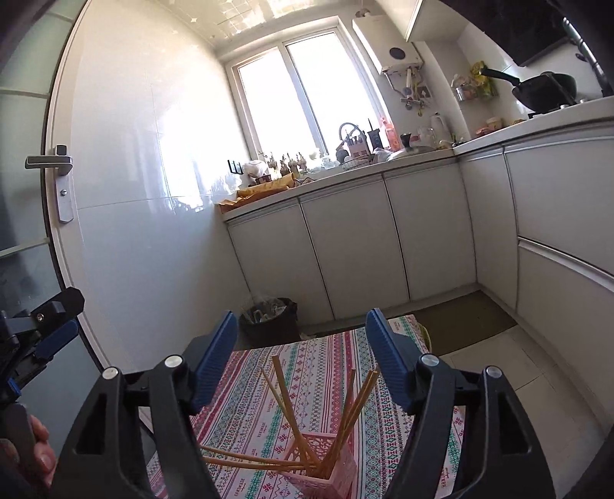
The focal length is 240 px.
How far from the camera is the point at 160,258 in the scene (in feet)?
2.257

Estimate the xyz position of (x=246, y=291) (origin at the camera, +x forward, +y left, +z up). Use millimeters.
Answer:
(1211, 292, -194)

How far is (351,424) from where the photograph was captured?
207 mm

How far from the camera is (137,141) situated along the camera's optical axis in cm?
63.3

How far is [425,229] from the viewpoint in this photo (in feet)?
3.270

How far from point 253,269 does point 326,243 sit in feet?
1.318

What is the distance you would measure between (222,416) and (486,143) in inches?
45.05

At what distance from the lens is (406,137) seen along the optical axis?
103.5 cm

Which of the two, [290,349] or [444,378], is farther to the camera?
[290,349]

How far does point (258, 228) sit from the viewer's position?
1142mm

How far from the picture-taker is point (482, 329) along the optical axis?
76.8cm

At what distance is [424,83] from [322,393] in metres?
1.862

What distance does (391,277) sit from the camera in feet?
3.559

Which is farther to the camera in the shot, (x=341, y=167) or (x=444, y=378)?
(x=341, y=167)

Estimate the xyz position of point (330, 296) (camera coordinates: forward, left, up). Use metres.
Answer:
(1.162, -0.139, -0.209)

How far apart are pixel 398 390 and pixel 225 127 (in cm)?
170.7
